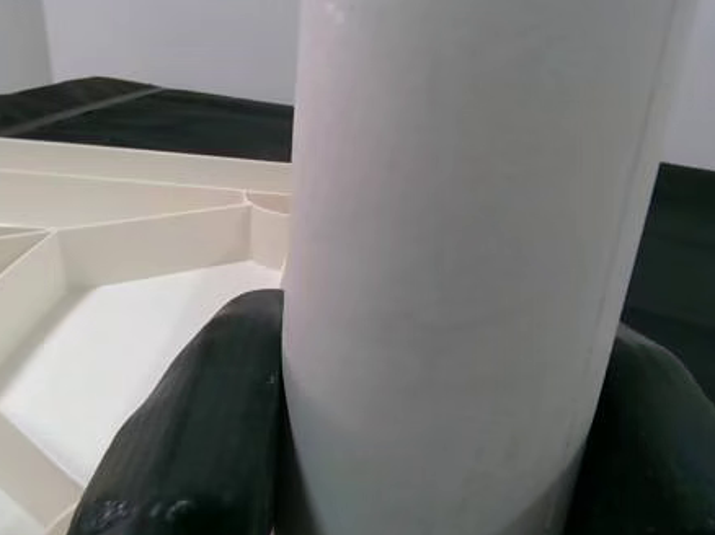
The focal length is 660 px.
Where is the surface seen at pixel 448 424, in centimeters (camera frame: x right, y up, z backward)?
(0.8, -1.4, -6.0)

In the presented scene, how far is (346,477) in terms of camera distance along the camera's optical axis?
6.5 cm

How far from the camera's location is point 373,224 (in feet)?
0.190

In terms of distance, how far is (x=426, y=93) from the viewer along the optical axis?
5.4 cm

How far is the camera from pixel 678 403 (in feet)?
0.214

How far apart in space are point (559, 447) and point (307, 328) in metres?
0.028

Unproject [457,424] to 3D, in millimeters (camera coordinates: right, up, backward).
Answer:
(9, -14, -60)

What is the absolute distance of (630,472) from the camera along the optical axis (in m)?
0.063

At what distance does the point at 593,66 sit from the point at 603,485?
0.139ft

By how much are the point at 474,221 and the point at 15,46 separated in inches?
35.62

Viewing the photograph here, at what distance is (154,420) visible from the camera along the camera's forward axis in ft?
0.204

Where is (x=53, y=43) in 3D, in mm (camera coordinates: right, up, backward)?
(-383, 282, -817)

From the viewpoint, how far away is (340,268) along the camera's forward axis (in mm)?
61

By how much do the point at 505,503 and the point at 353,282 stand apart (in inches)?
1.06

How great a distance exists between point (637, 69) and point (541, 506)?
44 mm

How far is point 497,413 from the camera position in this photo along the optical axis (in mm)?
60

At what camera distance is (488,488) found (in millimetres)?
63
